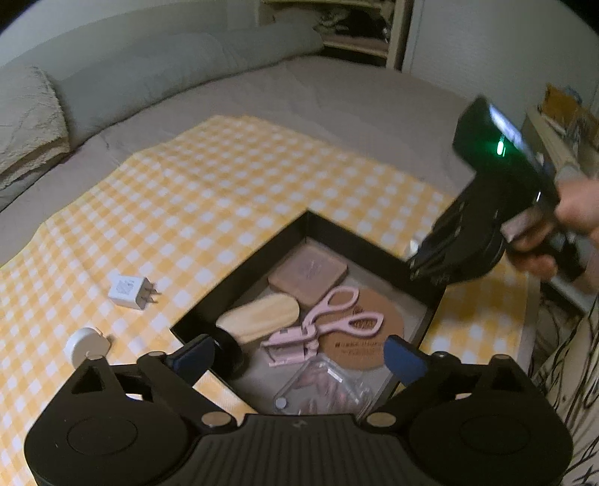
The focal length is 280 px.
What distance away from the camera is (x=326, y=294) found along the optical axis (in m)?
0.306

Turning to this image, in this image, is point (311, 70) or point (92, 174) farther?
point (311, 70)

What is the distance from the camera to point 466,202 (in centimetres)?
19.7

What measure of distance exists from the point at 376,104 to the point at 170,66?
721 mm

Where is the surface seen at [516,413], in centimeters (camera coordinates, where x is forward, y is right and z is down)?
(5.0, 5.8, 3.8)

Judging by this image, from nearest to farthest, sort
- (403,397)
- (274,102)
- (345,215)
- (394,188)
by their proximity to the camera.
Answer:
1. (403,397)
2. (345,215)
3. (394,188)
4. (274,102)

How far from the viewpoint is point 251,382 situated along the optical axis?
25.4 centimetres

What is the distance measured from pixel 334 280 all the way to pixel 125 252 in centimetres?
29.6

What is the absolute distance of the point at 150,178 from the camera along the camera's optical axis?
1.473 feet

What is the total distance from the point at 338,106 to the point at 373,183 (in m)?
0.388

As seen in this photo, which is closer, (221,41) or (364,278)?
(364,278)

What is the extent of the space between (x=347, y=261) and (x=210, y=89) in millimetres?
865

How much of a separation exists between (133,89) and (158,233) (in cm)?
69.0

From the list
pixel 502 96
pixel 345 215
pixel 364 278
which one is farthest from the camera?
pixel 502 96

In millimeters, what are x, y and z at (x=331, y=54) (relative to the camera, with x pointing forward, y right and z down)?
(1115, 168, -1130)

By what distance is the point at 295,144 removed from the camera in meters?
0.539

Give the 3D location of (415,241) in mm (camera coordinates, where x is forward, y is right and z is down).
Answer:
(365, 162, -43)

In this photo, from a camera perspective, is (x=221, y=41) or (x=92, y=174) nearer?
(x=92, y=174)

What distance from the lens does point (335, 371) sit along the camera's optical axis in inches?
10.22

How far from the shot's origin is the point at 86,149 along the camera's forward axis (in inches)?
21.93

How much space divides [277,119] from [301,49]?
828mm

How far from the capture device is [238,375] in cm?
25.7

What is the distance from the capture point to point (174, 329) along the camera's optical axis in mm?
216
